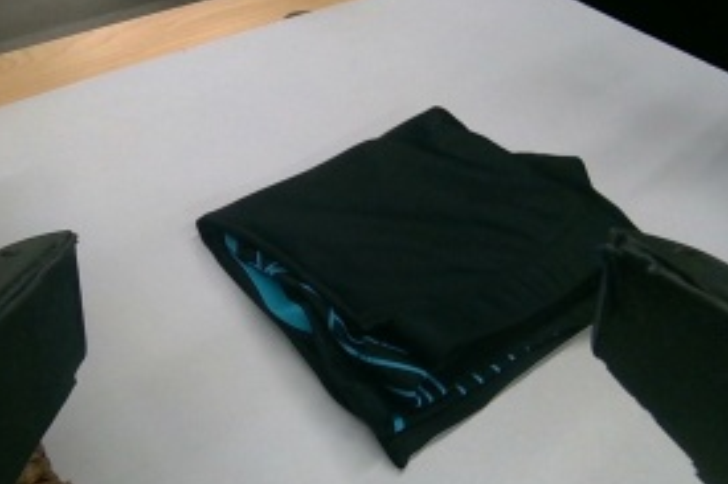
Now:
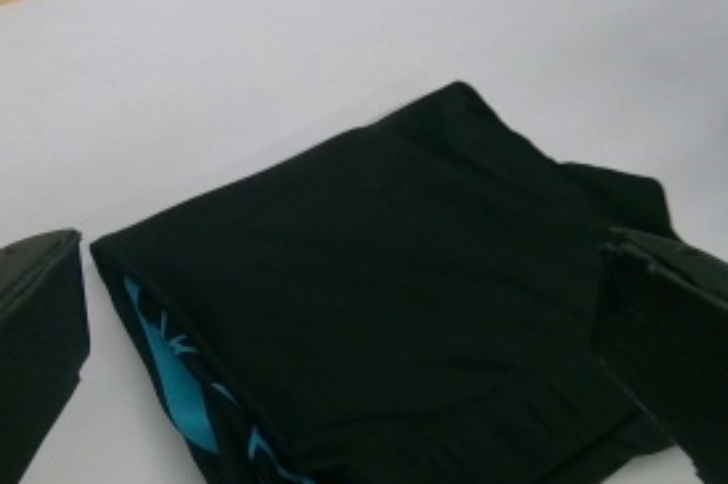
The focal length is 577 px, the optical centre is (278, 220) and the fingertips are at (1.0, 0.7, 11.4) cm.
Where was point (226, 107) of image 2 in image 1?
[272, 133]
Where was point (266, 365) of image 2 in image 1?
[333, 273]
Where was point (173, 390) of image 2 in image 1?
[271, 298]
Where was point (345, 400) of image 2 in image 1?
[387, 290]
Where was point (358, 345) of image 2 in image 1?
[390, 261]
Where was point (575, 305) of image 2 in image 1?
[530, 233]
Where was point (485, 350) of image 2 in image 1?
[473, 261]
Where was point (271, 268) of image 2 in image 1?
[326, 221]
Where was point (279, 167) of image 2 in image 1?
[319, 167]
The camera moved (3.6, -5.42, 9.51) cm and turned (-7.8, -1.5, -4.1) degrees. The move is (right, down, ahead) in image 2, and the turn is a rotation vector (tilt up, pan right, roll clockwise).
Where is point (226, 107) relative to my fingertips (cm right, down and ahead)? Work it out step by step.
Same point in image 1: (272, 133)
Lens distortion: small
Without the rotation = (272, 133) rotated by (7.8, 1.5, 4.1) degrees = (296, 51)
Disparity in x = 296 − 226 = 70 px
Pixels from centre = 296 − 278 = 18 px
Depth = (focal length × move right − pixels from centre × move ahead) ÷ disparity = (577 × 3.6 − 18 × 9.51) ÷ 70 = (2077.2 − 171.18) ÷ 70 = 1906.02 ÷ 70 = 27.2 cm
Right of the camera = (x − centre x) × depth ÷ focal length = (226 − 278) × 27.2 ÷ 577 = -2.5 cm
Down from the camera = (y − centre y) × depth ÷ focal length = (107 − 220) × 27.2 ÷ 577 = -5.3 cm
From the fingertips = (right, down, depth) − fingertips = (-2.5, -5.3, 27.2) − (1.0, 0.7, 11.4) = (-3.5, -6.0, 15.8) cm
Between the fingers? no
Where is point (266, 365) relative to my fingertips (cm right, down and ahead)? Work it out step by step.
Same point in image 1: (333, 273)
Lens distortion: small
Without the rotation = (333, 273) rotated by (7.8, 1.5, 4.1) degrees = (347, 199)
Disparity in y = 199 − 365 = -166 px
Pixels from centre = 199 − 220 = -21 px
Depth = (focal length × move down − pixels from centre × move ahead) ÷ disparity = (577 × (-5.42) − (-21) × 9.51) ÷ (-166) = (-3127.34 − (-199.71)) ÷ (-166) = -2927.63 ÷ (-166) = 17.6 cm
Right of the camera = (x − centre x) × depth ÷ focal length = (266 − 278) × 17.6 ÷ 577 = -0.4 cm
Down from the camera = (y − centre y) × depth ÷ focal length = (365 − 220) × 17.6 ÷ 577 = 4.4 cm
From the fingertips = (right, down, depth) − fingertips = (-0.4, 4.4, 17.6) − (1.0, 0.7, 11.4) = (-1.4, 3.7, 6.2) cm
Between the fingers? no
